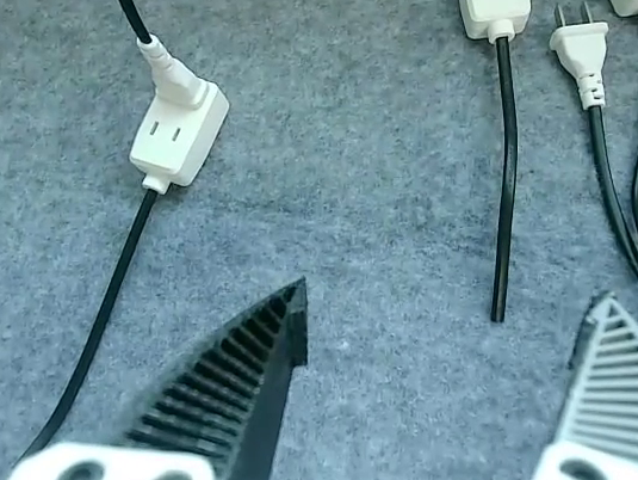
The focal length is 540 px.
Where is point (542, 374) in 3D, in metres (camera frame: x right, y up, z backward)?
(0.086, -0.052, -0.209)

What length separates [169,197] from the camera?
0.848 feet

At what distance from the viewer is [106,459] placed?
0.254ft

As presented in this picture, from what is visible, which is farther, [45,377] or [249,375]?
[45,377]

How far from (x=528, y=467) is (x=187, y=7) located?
0.893 feet

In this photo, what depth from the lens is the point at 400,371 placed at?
21.8cm

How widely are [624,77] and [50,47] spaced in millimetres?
294

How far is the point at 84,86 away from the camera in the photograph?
0.29 metres

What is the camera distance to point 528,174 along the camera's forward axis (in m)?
0.23

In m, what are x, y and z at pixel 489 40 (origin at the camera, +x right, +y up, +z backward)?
(0.080, 0.093, -0.248)

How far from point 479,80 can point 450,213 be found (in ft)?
0.22

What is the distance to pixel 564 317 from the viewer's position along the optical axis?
0.702ft

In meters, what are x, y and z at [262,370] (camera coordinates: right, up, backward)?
(-0.011, -0.025, -0.103)

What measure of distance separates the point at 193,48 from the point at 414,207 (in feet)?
0.48

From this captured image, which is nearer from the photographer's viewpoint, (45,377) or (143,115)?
(45,377)

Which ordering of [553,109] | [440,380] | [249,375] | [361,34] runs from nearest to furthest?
[249,375] → [440,380] → [553,109] → [361,34]

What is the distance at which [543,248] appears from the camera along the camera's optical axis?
0.732 ft

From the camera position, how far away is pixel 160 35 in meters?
0.29

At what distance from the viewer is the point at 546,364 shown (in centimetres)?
21.0

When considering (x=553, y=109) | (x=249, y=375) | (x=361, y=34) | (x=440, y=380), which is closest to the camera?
(x=249, y=375)

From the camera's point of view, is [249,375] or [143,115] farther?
[143,115]

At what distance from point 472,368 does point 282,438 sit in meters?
0.08
